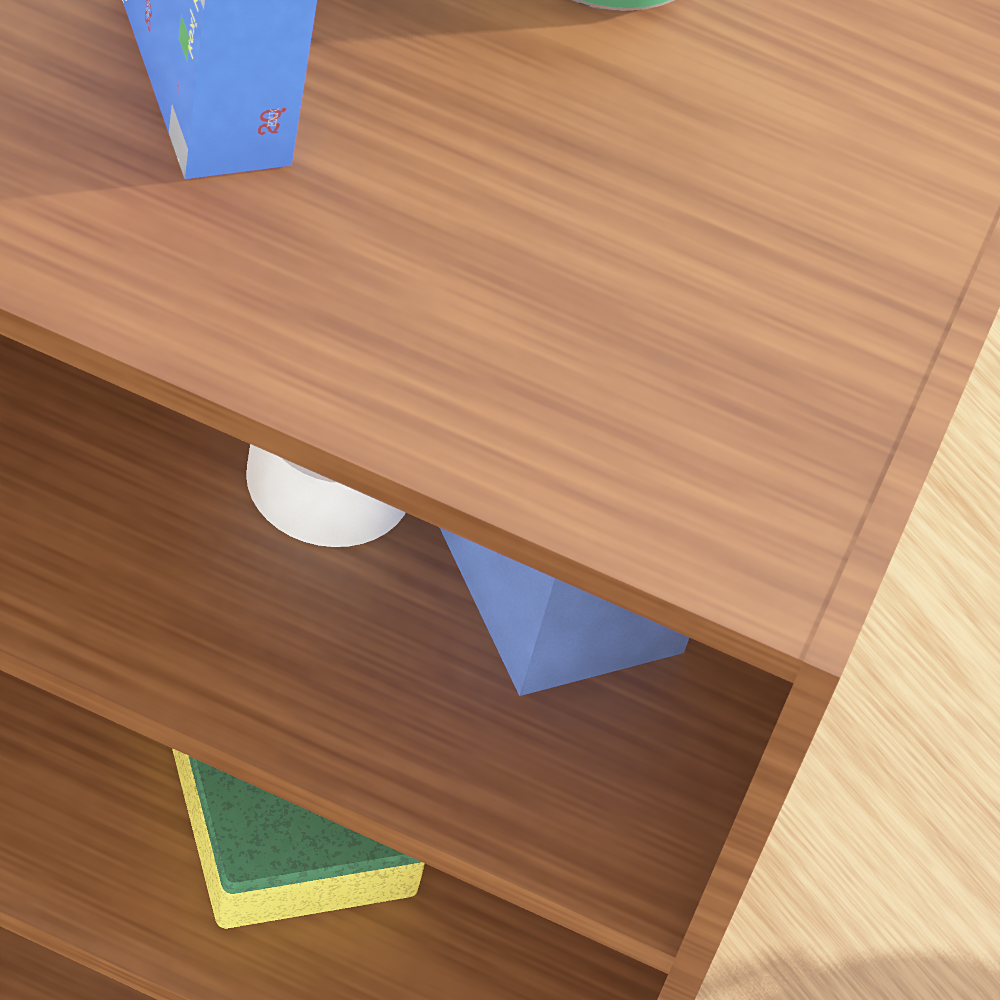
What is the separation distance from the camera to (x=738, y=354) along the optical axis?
2.326 ft

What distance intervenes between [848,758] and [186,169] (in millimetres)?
525

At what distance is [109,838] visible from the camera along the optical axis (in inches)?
36.07

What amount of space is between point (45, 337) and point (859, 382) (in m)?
0.192

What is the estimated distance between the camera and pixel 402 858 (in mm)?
897

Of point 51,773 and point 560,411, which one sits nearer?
point 560,411

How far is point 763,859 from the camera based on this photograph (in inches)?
44.22

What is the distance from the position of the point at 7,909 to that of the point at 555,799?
20.0cm

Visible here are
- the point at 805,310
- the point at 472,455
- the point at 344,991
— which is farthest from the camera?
the point at 344,991

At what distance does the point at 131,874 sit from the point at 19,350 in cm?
17.0

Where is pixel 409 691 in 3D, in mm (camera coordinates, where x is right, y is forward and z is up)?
(-24, 801, -52)

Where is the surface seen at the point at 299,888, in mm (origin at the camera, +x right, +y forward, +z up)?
(-60, 894, -117)

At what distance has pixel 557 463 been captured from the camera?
680 mm

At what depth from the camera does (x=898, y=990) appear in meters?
1.098

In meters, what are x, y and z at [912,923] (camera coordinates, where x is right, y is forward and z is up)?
(0.155, 1.117, -0.159)

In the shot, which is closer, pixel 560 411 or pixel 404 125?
pixel 560 411

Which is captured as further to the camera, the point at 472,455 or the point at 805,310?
the point at 805,310

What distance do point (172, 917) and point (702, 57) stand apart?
1.034ft

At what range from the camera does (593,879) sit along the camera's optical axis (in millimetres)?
775

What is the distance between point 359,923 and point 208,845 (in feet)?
0.176

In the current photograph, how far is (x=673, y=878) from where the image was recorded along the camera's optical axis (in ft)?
2.556

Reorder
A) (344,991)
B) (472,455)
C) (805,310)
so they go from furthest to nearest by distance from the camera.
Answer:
1. (344,991)
2. (805,310)
3. (472,455)

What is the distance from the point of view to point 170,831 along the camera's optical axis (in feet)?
3.022
